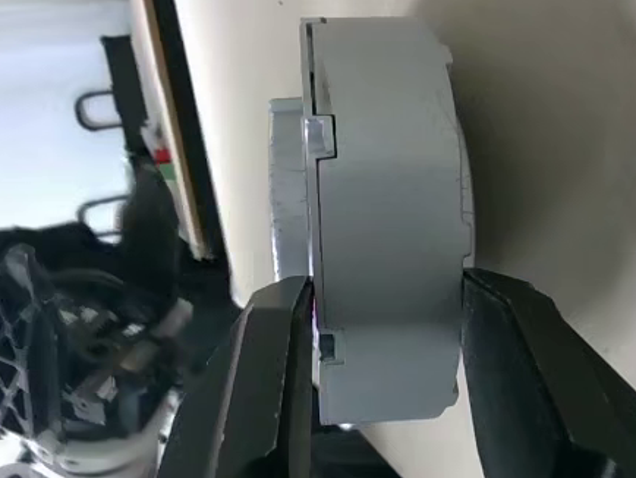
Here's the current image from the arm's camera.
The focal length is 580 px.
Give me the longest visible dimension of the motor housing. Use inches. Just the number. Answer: 3.0
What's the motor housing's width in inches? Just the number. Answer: 1.4
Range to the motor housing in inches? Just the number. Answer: 3.6
